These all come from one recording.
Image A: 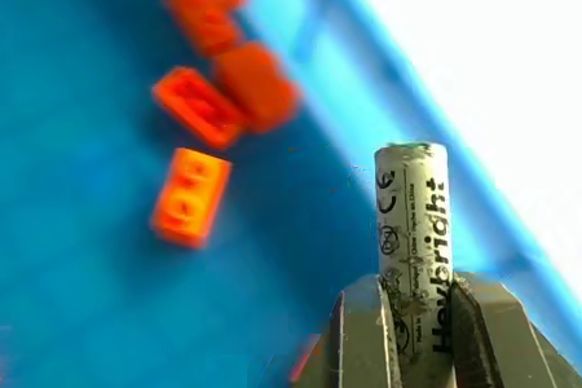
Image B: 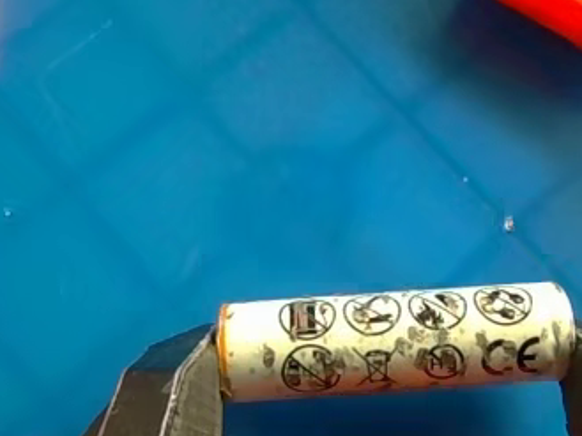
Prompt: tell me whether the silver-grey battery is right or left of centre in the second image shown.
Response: right

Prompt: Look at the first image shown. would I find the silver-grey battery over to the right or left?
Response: right

